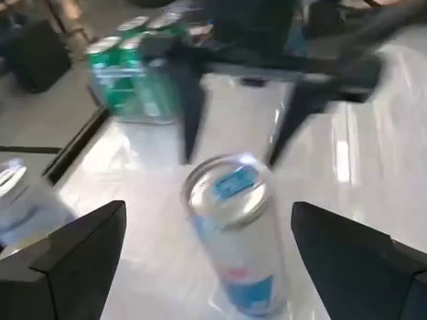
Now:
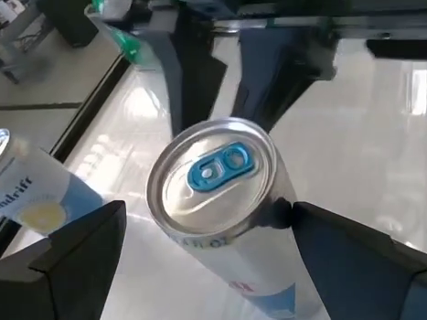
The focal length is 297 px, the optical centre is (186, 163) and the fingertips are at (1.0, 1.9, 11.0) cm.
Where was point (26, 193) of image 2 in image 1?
[32, 219]
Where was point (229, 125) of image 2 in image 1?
[236, 157]
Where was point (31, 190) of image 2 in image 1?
[37, 217]
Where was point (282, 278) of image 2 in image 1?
[264, 268]
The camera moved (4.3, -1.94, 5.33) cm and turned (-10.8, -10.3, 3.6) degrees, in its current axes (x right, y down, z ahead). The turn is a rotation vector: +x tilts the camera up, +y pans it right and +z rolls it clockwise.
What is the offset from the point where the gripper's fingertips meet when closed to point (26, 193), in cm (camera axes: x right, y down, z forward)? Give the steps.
In image 1: (32, 219)
Lens distortion: small
Without the rotation = (32, 219) rotated by (10.8, 10.3, -3.6) degrees = (99, 167)
Disparity in x = 99 - 26 = 73 px
Pixels from centre = 99 - 186 = -87 px
Depth = (focal length * move right - pixels from centre * move ahead) / disparity = (297 * 4.3 - (-87) * 5.33) / 73 = (1277.1 - (-463.71)) / 73 = 1740.81 / 73 = 23.8 cm
Right of the camera ≈ -13.0 cm
Down from the camera ≈ 2.4 cm
From the fingertips = (right, down, depth) - fingertips = (-13.0, 2.4, 23.8) - (1.0, 1.9, 11.0) = (-14.0, 0.5, 12.8) cm
Between the fingers? no
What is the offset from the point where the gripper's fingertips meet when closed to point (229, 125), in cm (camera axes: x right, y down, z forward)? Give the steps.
In image 1: (236, 157)
Lens distortion: small
Without the rotation = (236, 157) rotated by (10.8, 10.3, -3.6) degrees = (293, 93)
Disparity in x = 293 - 229 = 64 px
Pixels from centre = 293 - 186 = 107 px
Depth = (focal length * move right - pixels from centre * move ahead) / disparity = (297 * 4.3 - 107 * 5.33) / 64 = (1277.1 - 570.31) / 64 = 706.79 / 64 = 11.0 cm
Right of the camera = (x - centre x) * depth / focal length = (229 - 186) * 11.0 / 297 = 1.6 cm
Down from the camera = (y - centre y) * depth / focal length = (125 - 163) * 11.0 / 297 = -1.4 cm
From the fingertips = (right, down, depth) - fingertips = (1.6, -1.4, 11.0) - (1.0, 1.9, 11.0) = (0.6, -3.3, 0.0) cm
Between the fingers? no
